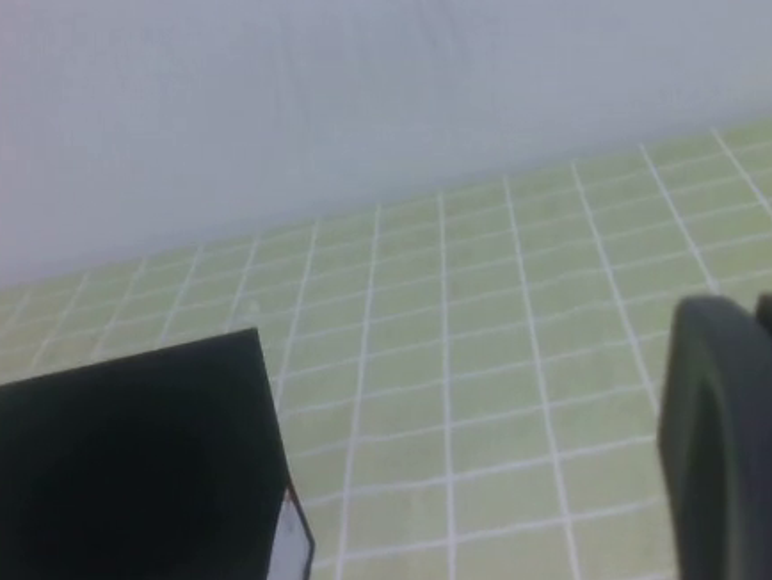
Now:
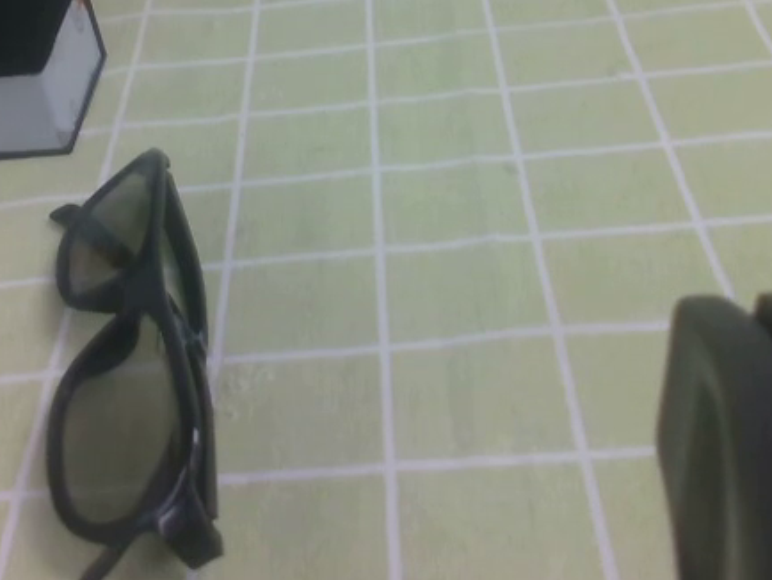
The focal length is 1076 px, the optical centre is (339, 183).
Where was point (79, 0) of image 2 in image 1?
[287, 500]
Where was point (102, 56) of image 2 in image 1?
[311, 546]
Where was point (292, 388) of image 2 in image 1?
out of view
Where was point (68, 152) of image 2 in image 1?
out of view
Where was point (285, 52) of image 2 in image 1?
[484, 531]
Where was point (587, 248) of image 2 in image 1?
out of view
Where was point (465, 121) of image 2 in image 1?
out of view
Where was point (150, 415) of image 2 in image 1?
out of view
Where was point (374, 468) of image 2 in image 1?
out of view
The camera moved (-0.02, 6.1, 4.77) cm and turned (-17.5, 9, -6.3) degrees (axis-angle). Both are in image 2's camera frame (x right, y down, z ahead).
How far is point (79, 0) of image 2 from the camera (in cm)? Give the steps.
Match in image 1: (287, 500)
Lens distortion: small
Corrected for the turn = (287, 500) rotated by (17.5, -9, 6.3) degrees = (103, 149)
Parallax in y = 149 - 0 = 149 px
Pixels from centre = 149 - 183 = -34 px
Depth = (focal length · move down - pixels from centre · move ahead) / parallax = (1076 · 6.1 - (-34) · 4.77) / 149 = (6563.6 - (-162.18)) / 149 = 6725.78 / 149 = 45.1 cm
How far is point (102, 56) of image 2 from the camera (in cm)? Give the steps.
Match in image 1: (311, 546)
Lens distortion: small
Corrected for the turn = (311, 546) rotated by (17.5, -9, 6.3) degrees = (124, 194)
Parallax in y = 194 - 56 = 138 px
Pixels from centre = 194 - 183 = 11 px
Depth = (focal length · move down - pixels from centre · move ahead) / parallax = (1076 · 6.1 - 11 · 4.77) / 138 = (6563.6 - 52.47) / 138 = 6511.13 / 138 = 47.2 cm
